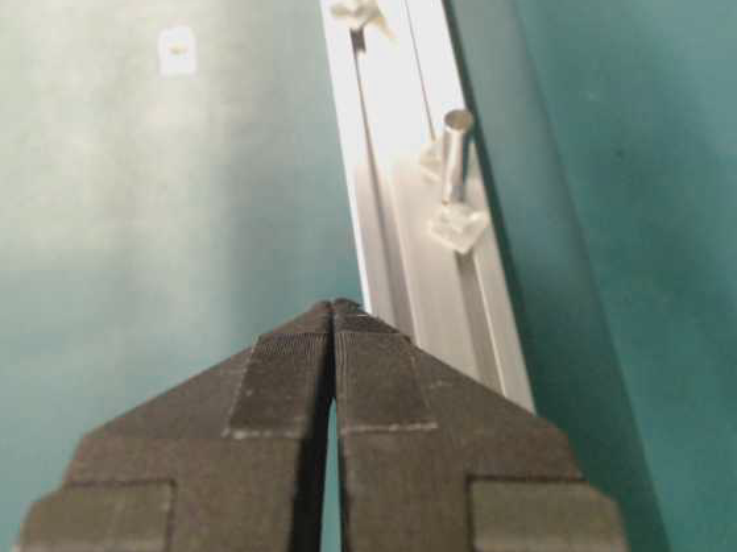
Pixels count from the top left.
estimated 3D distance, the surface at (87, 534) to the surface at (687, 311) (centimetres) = 33.6
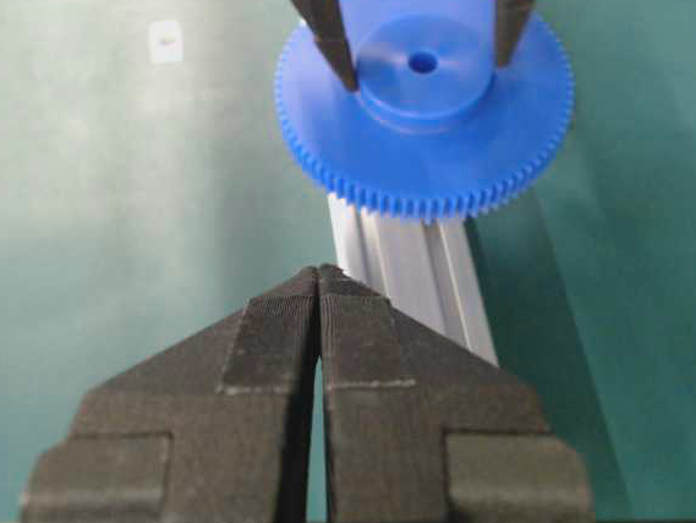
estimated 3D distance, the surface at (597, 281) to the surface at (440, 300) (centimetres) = 7.6
